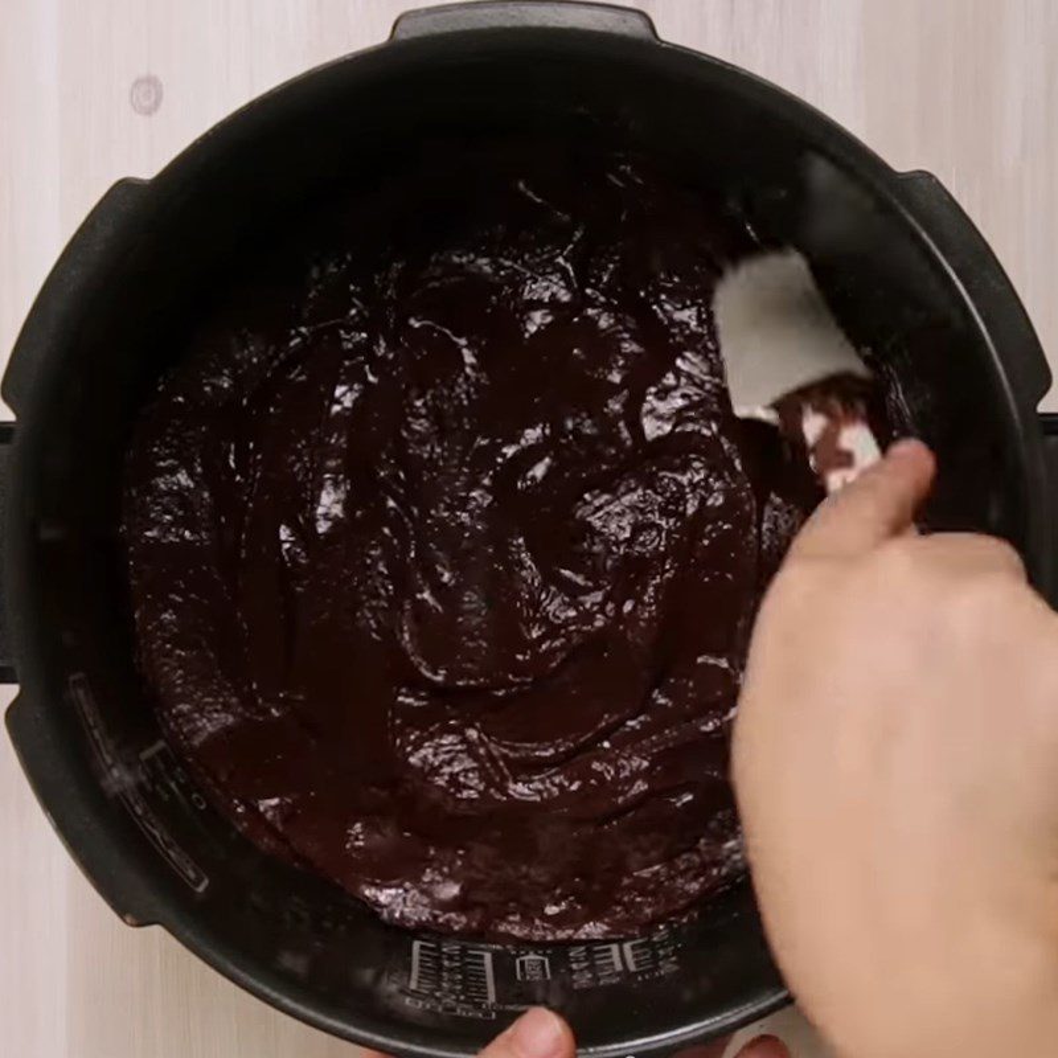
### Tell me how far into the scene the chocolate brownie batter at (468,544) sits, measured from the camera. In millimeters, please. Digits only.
587

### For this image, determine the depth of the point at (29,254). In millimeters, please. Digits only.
572

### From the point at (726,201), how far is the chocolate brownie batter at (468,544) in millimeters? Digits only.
126

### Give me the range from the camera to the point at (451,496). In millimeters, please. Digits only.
586

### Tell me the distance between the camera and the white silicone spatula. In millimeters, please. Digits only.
567

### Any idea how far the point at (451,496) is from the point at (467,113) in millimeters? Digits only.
116

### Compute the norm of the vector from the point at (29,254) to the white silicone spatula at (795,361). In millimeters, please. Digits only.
225

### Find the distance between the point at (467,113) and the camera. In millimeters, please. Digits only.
535

